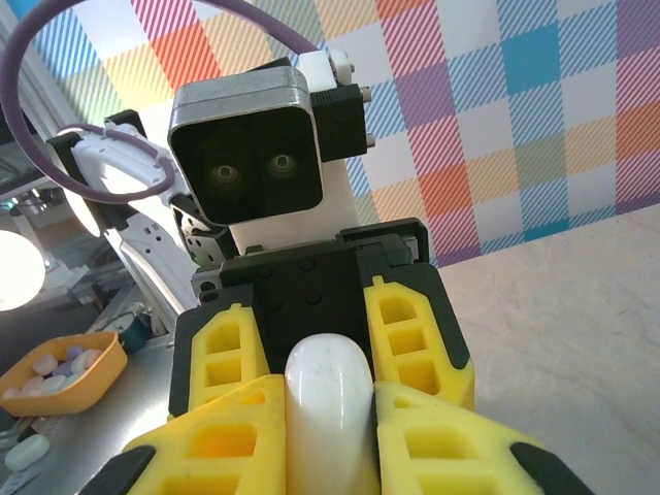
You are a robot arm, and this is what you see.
**Question:** What distance separates the spot at (314, 19) from the camera? [centimeters] Leave out the unit.
**Answer:** 61.7

**Question:** For this image, determine the depth of the spot at (534, 397). [centimeters] Leave out the unit.
**Answer:** 46.9

**Question:** Could you work out the distance between the spot at (129, 232) and the spot at (534, 397)? [centimeters] Leave out the unit.
**Answer:** 49.9

